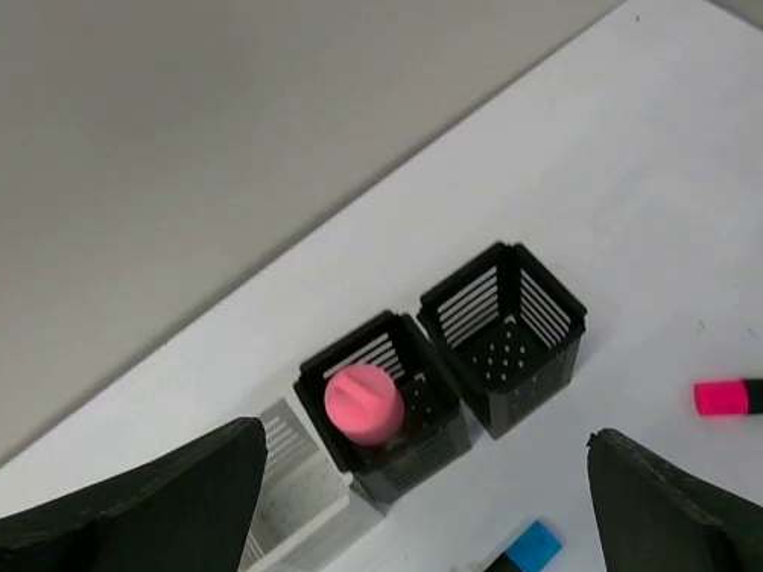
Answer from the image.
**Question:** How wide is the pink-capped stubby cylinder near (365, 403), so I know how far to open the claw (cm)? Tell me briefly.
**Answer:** 4.1 cm, roughly.

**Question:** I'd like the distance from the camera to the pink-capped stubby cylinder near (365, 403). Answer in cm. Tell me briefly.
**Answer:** Roughly 33.2 cm from the viewpoint.

